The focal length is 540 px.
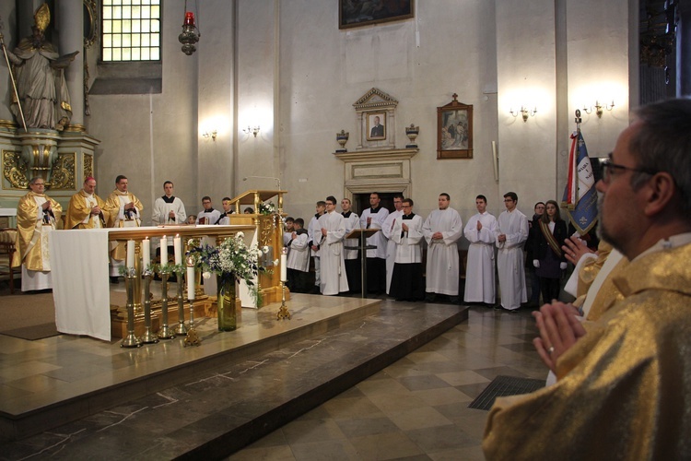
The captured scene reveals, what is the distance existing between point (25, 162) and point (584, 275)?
39.3ft

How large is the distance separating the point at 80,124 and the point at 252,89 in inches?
154

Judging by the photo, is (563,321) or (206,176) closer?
(563,321)

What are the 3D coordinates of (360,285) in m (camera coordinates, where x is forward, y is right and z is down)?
(11.03, 0.31, 1.12)

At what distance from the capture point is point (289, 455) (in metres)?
3.49

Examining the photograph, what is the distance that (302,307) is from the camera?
7.29 metres

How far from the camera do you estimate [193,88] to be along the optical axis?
1350 centimetres

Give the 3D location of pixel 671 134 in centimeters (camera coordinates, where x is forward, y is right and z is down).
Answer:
(113, 68, -20)

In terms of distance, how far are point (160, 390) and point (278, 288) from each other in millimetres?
3506

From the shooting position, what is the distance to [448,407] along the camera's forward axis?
14.4ft

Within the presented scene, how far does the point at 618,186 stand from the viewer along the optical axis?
1180 mm

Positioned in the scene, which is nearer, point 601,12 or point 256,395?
point 256,395

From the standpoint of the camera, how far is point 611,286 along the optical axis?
1.56 metres

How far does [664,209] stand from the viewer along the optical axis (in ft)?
3.69

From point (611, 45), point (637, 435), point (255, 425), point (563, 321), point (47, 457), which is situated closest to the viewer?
point (637, 435)

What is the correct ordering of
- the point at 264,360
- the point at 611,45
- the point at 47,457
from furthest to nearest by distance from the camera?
1. the point at 611,45
2. the point at 264,360
3. the point at 47,457

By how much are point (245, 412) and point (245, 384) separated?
2.17ft

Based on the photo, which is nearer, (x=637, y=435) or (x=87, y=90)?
(x=637, y=435)

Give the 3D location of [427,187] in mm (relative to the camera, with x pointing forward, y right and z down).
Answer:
(11477, 1758, -913)

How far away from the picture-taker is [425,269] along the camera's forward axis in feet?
35.1

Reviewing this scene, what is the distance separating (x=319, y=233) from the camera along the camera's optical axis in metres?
10.5

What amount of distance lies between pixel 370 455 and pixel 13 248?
28.3 feet

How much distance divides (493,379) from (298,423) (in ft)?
6.85
